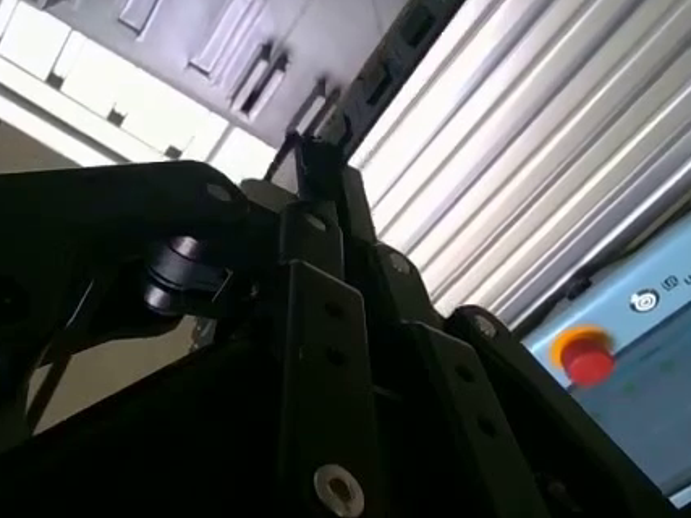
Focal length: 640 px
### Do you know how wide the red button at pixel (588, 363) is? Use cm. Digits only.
2.7

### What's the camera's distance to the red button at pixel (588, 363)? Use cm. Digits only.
38.4

